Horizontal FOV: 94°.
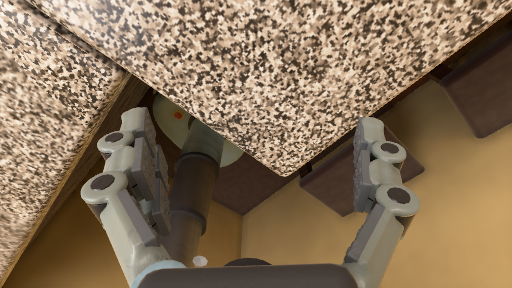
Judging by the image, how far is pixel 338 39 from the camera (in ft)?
0.945

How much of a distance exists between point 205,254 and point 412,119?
4.572 feet

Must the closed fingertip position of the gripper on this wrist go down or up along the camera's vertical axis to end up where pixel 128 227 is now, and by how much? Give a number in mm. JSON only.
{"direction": "down", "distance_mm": 30}

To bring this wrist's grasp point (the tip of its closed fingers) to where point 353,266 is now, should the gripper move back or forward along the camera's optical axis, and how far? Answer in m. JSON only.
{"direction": "back", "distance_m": 0.072}

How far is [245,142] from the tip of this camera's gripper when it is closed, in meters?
0.232

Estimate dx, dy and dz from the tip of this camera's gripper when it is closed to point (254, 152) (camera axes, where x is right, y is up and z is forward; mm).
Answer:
(-3, -20, 244)

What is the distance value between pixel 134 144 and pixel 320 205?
137.1 centimetres

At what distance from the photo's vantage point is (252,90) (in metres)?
0.326

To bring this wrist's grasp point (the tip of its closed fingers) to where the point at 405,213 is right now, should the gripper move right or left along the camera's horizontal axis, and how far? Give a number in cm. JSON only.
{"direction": "right", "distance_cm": 5.3}

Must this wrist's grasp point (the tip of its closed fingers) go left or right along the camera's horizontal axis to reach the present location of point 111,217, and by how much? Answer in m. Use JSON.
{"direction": "left", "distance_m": 0.047}

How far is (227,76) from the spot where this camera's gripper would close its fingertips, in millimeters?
191

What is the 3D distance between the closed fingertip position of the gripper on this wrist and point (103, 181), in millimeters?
83

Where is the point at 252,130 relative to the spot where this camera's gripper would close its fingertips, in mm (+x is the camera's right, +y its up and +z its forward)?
(-5, 15, 219)

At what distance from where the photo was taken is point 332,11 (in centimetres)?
27.0

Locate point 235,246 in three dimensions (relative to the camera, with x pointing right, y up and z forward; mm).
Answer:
(-144, -721, 1687)

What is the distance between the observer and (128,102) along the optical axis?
82.1 centimetres

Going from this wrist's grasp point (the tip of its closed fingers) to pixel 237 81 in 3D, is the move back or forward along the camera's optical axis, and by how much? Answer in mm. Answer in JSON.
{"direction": "forward", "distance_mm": 173}

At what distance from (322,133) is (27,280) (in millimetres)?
1208

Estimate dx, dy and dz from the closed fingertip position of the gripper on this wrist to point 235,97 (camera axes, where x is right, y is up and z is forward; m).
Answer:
(-0.028, 0.059, 0.186)

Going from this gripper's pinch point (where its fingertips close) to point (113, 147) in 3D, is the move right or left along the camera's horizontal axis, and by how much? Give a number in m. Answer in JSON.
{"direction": "left", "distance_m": 0.061}
